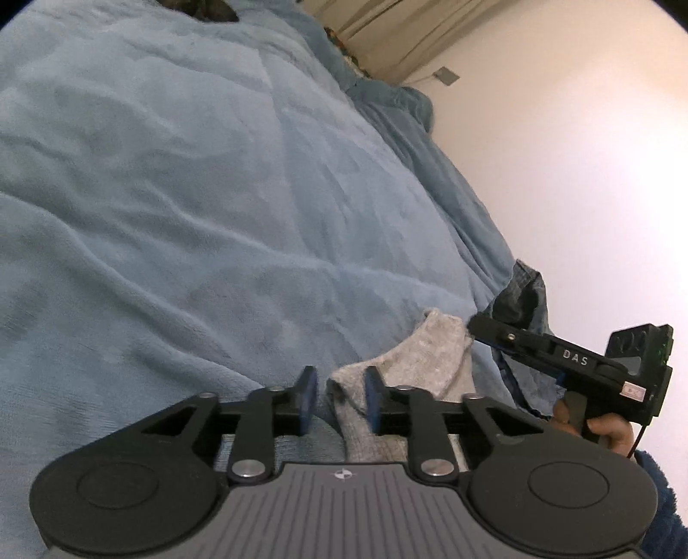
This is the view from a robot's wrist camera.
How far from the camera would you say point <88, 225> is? 0.137 metres.
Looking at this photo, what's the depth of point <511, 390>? 0.421 metres.
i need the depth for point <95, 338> 0.116 metres.
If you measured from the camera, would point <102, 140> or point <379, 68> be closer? Point <102, 140>.
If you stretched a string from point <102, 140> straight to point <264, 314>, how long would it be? 0.177 metres.
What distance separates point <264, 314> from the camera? 0.183 metres.
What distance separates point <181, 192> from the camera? 0.189 metres.
